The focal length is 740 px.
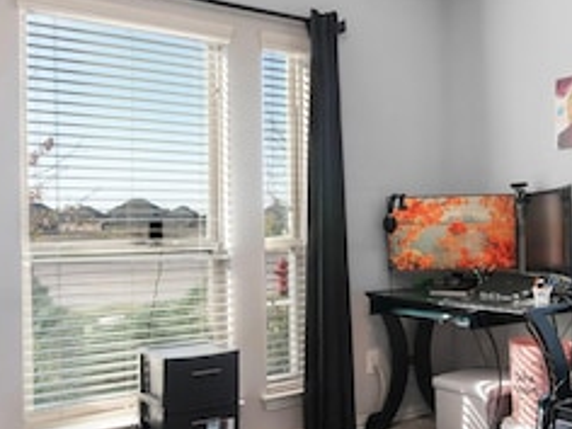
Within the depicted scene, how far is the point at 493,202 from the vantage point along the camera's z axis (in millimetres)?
3648

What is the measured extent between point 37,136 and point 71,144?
0.13m

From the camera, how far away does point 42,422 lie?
130 inches

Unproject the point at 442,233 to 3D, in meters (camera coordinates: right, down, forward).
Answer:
(0.82, 0.10, 3.77)

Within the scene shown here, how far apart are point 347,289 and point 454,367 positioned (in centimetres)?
95

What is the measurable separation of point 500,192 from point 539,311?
1.10m

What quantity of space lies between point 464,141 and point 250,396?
185cm

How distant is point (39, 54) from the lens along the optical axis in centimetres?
332

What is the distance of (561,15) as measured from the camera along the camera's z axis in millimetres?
3620

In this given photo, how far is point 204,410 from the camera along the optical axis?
314 centimetres

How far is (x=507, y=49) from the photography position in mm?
3944

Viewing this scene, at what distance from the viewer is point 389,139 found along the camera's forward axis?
4.16 metres

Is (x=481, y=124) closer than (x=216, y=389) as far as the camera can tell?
No

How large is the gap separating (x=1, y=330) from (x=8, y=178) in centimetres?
61

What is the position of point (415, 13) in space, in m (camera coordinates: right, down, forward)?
(0.77, -1.18, 4.30)

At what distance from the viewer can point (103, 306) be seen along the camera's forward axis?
11.3ft

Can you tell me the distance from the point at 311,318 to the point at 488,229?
100 cm

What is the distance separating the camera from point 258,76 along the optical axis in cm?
375

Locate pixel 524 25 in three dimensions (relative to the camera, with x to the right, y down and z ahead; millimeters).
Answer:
(1290, -1020, 3844)

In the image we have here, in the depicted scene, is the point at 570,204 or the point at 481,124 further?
the point at 481,124
